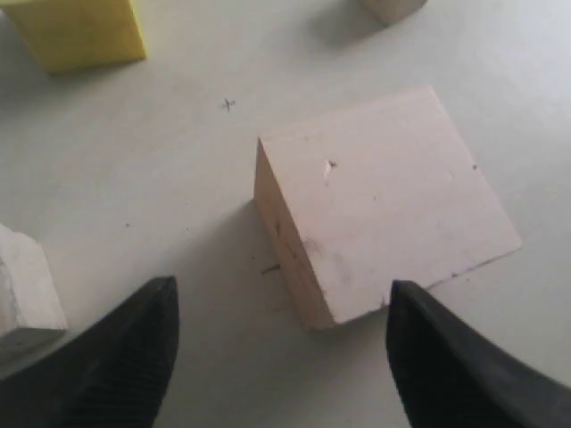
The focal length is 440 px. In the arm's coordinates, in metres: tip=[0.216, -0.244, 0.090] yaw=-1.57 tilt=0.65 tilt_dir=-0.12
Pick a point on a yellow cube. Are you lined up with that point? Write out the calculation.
Yellow cube: pixel (72, 35)
Spot straight below the gripper: (266, 317)
Offset right in the picture ≈ -0.110 m
Offset up in the picture ≈ 0.150 m
Picture right, in the arm's axes = (cos(yaw), sin(yaw)) = (cos(-1.57), sin(-1.57)) = (0.001, -1.000)
Picture up, in the arm's axes = (-sin(yaw), cos(yaw)) = (1.000, 0.001)
Move = offset right × picture right + offset up × picture up = -0.110 × (0.001, -1.000) + 0.150 × (1.000, 0.001) = (0.150, 0.110) m
New position = tip + move = (0.216, -0.244) + (0.150, 0.110) = (0.366, -0.134) m
Distance to move = √(0.150² + 0.110²) = 0.186 m
Lined up (within 0.02 m)? 0.186 ≥ 0.02, so no
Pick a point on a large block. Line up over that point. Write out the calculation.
Large block: pixel (373, 195)
Spot straight below the gripper: (266, 317)
Offset right in the picture ≈ 0.036 m
Offset up in the picture ≈ 0.044 m
Picture right, in the arm's axes = (cos(yaw), sin(yaw)) = (cos(-1.57), sin(-1.57)) = (0.001, -1.000)
Picture up, in the arm's axes = (-sin(yaw), cos(yaw)) = (1.000, 0.001)
Move = offset right × picture right + offset up × picture up = 0.036 × (0.001, -1.000) + 0.044 × (1.000, 0.001) = (0.044, -0.036) m
New position = tip + move = (0.216, -0.244) + (0.044, -0.036) = (0.260, -0.280) m
Distance to move = √(0.044² + (-0.036)²) = 0.057 m
Lined up to begin with (within 0.02 m)? 0.057 ≥ 0.02, so no
